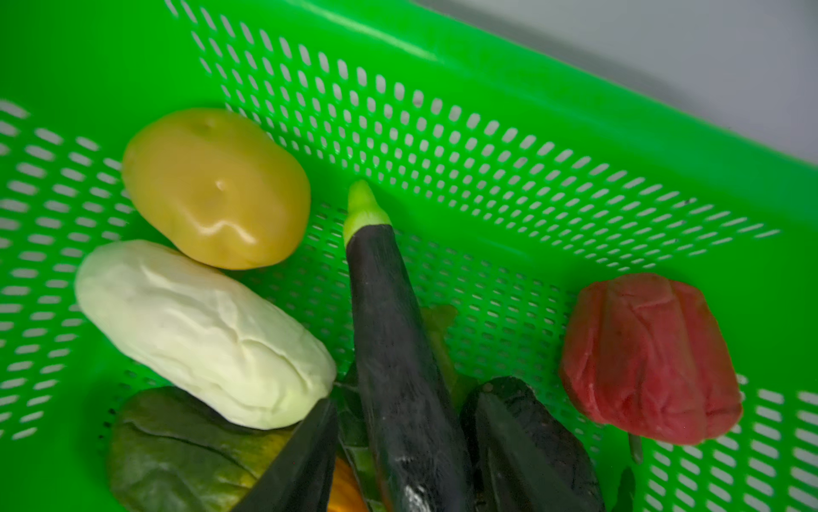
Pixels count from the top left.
Q1. Give me the position of the potato, taking the gripper's closed fingertip point as the reference, in centimetres along the camera axes (x right, y down, z forward).
A1. (-7.9, -7.3, 2.9)

Q2. Tell me the coordinates of the dark eggplant in the camera's frame of reference, where the axes are x right, y down, z forward, in centimetres.
A2. (-0.7, 2.7, 13.3)

